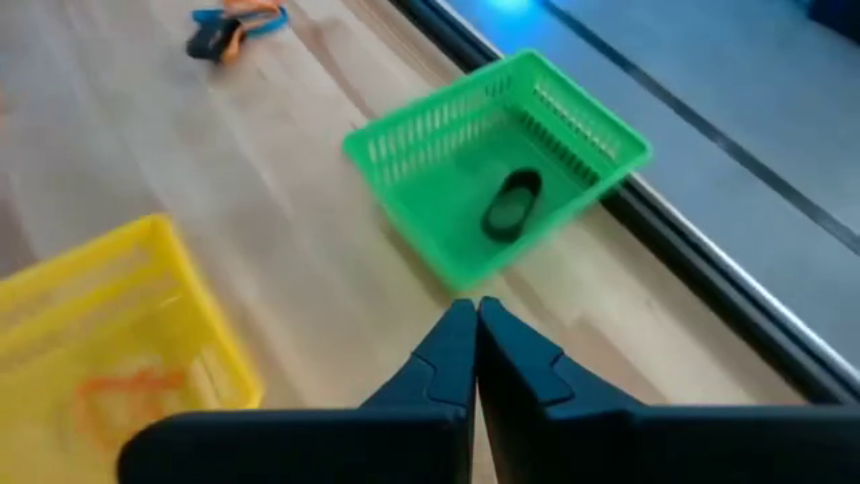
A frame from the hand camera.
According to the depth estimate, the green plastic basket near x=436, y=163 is 0.31 meters from the camera.
